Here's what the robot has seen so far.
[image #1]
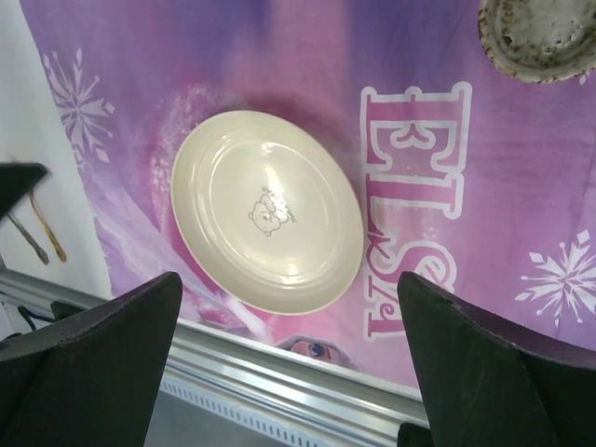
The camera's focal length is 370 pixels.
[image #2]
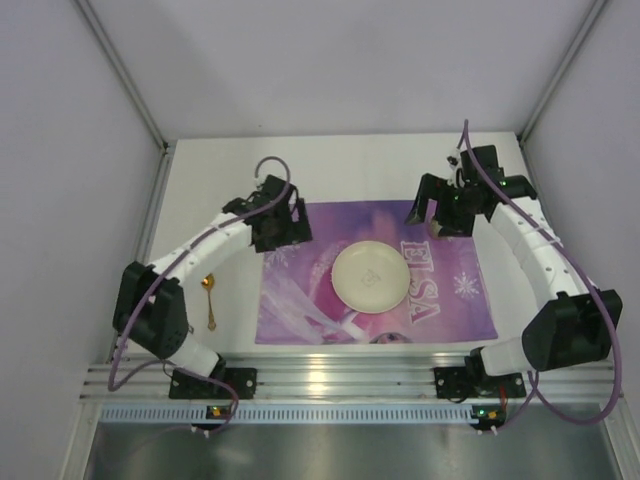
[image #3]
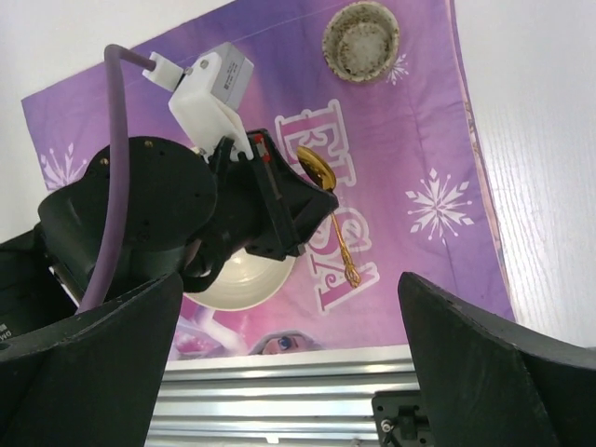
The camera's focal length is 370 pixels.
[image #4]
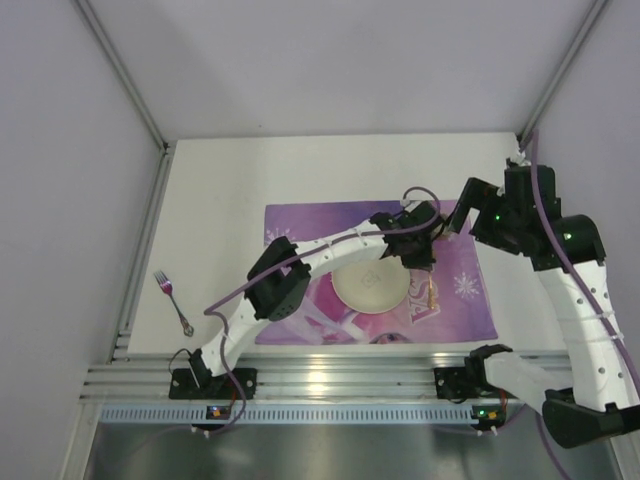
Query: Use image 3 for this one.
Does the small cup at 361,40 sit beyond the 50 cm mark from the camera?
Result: No
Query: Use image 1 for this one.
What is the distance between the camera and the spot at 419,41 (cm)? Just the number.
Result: 24.0
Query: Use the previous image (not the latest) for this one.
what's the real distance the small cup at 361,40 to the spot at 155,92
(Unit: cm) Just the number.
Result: 26.1
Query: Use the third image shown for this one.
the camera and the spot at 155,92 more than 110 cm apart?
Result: No
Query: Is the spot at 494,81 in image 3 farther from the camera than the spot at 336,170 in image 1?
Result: Yes
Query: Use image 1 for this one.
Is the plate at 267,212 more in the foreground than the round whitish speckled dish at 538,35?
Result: No
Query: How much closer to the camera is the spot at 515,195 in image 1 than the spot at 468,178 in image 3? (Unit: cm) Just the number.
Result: 11.2
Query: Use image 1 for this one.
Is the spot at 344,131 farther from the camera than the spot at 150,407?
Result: Yes
